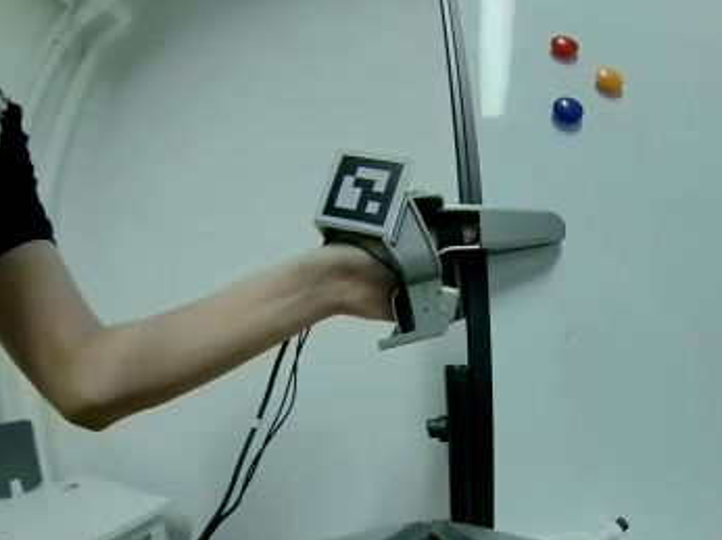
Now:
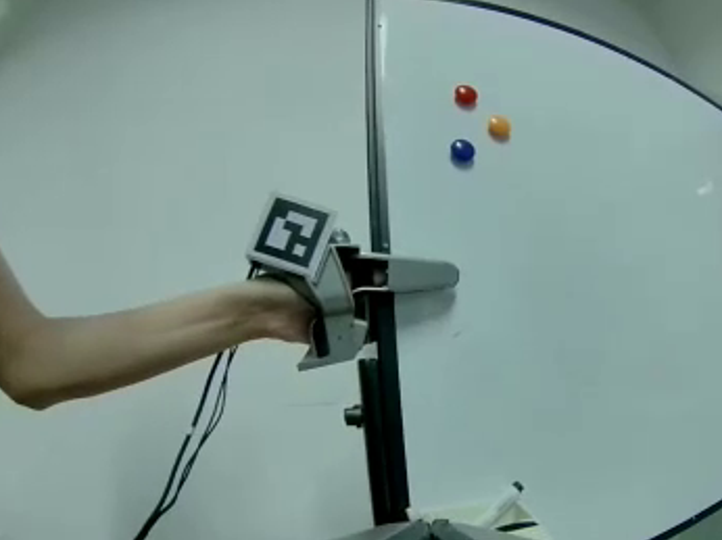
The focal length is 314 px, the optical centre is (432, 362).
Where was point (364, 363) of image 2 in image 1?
moved
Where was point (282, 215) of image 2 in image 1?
moved
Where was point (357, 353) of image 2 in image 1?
moved
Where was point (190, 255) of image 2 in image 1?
hidden
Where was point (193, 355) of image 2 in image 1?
moved
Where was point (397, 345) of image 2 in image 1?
moved
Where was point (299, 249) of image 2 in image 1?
moved
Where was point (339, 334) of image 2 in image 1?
moved
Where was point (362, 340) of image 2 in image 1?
moved
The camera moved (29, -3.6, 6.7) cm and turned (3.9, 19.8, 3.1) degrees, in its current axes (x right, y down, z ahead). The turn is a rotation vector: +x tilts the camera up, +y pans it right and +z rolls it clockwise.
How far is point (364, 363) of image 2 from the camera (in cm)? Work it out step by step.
Same point in image 1: it moved, so can't triangulate
Estimated depth ≈ 31.5 cm
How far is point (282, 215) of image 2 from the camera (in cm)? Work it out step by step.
Same point in image 1: it moved, so can't triangulate
Estimated depth ≈ 24.2 cm
